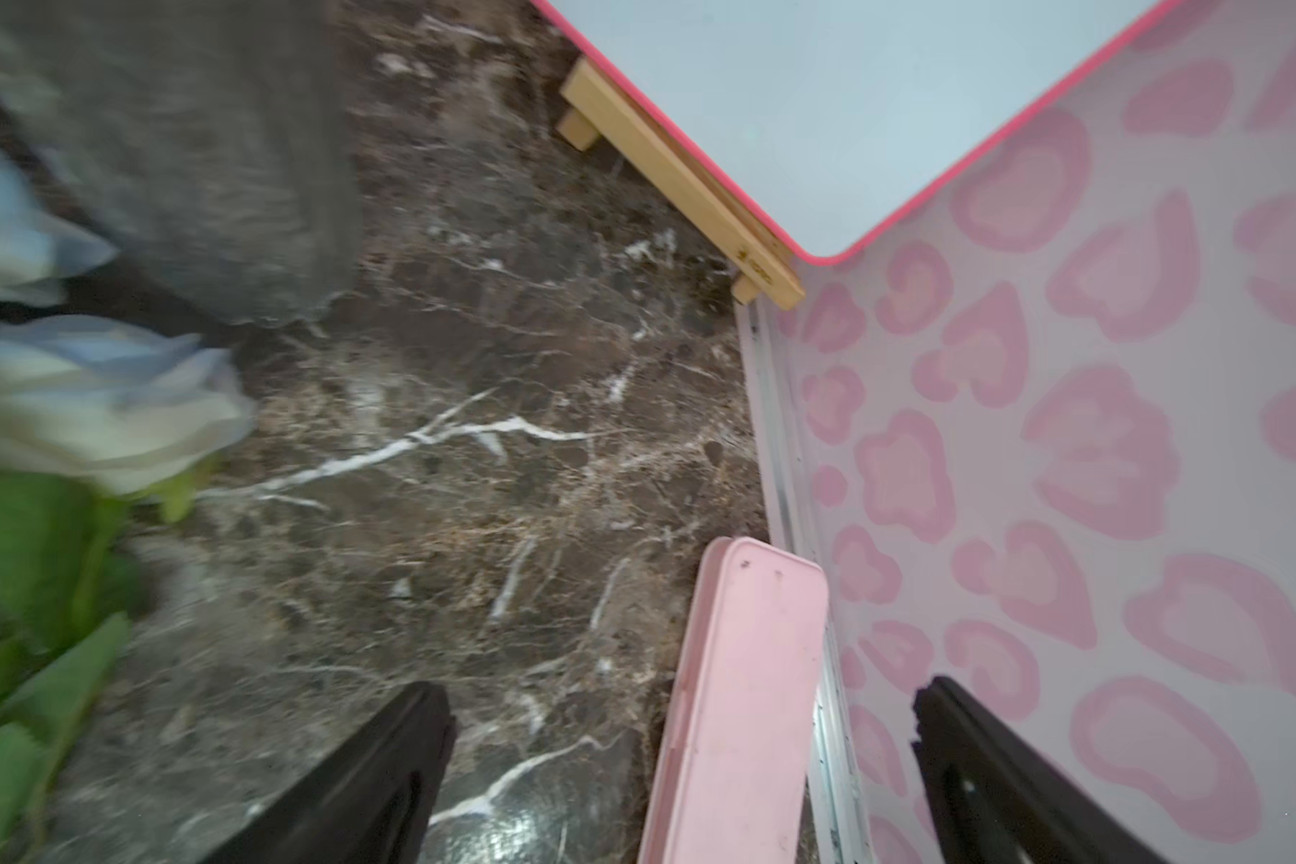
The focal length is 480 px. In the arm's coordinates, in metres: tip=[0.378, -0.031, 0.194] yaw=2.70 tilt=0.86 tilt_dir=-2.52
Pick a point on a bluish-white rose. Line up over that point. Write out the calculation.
Bluish-white rose: at (115, 403)
Where the gripper would land: (500, 622)
Error right in the picture ≈ -0.135 m
Error up in the picture ≈ 0.070 m
Picture right, in the arm's axes = (cos(yaw), sin(yaw)) = (cos(2.70), sin(2.70)) = (-0.904, 0.427)
Picture up, in the arm's axes = (-sin(yaw), cos(yaw)) = (-0.427, -0.904)
Move = error right · picture right + error up · picture up = -0.135 · (-0.904, 0.427) + 0.070 · (-0.427, -0.904) = (0.092, -0.121) m
New position = tip + move = (0.378, -0.031) + (0.092, -0.121) = (0.470, -0.152) m
Length of the move = √(0.092² + (-0.121)²) = 0.152 m
Lined up to begin with (within 0.02 m)? 0.152 ≥ 0.02, so no
